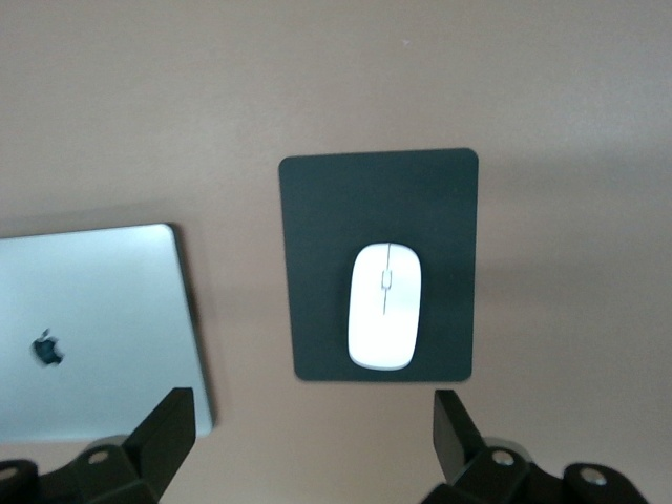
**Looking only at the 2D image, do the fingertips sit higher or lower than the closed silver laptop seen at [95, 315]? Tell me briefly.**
In the 2D image, the fingertips appear lower than the closed silver laptop seen at [95, 315].

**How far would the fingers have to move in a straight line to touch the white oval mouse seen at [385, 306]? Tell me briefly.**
It's 18.0 centimeters.

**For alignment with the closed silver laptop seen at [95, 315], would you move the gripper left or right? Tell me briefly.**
Left, that's it.

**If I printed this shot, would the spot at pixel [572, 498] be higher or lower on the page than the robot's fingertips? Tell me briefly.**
In the shot, the spot at pixel [572, 498] appears lower than the robot's fingertips.

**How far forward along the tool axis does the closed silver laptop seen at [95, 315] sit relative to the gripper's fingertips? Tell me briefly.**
21.5 centimeters from the fingertips.

